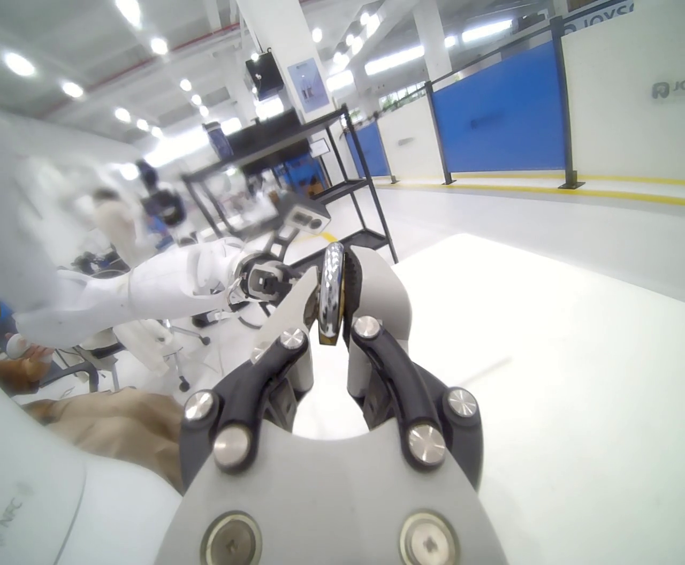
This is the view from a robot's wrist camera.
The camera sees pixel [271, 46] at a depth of three hundred forty-one centimetres.
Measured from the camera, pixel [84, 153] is four hundred seventeen centimetres away.
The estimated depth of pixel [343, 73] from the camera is four hundred sixty-two centimetres.
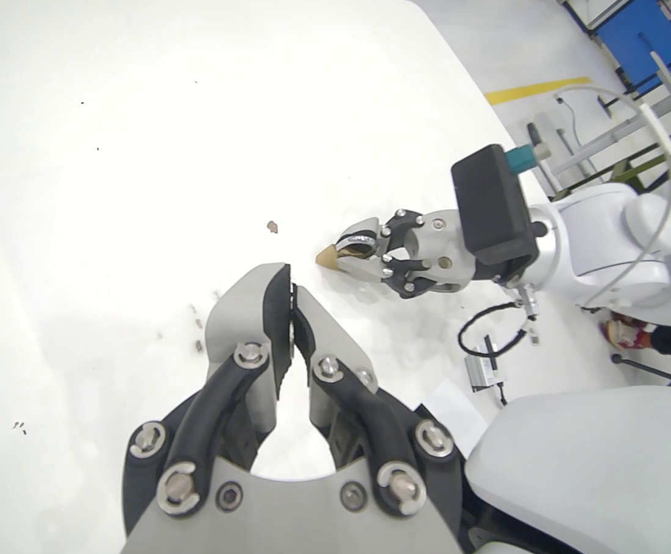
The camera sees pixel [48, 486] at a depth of fifteen centimetres.
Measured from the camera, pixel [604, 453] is twenty-three centimetres away.
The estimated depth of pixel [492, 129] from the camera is sixty centimetres.
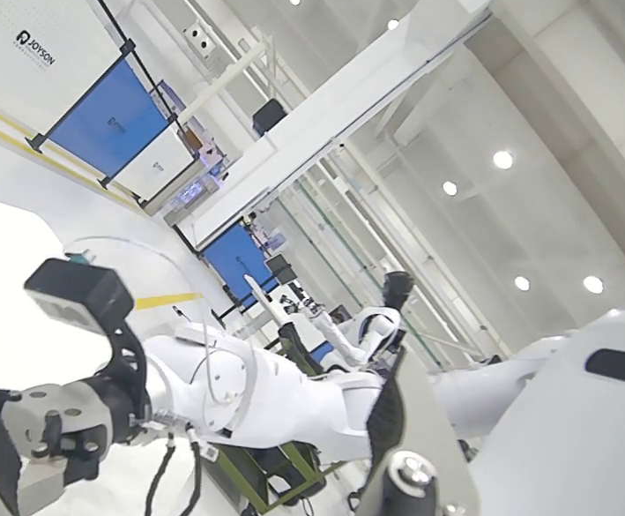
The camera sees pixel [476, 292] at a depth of six hundred twenty-eight centimetres.
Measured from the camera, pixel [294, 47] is five hundred ninety-nine centimetres away.
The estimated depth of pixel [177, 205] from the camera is five hundred forty centimetres.
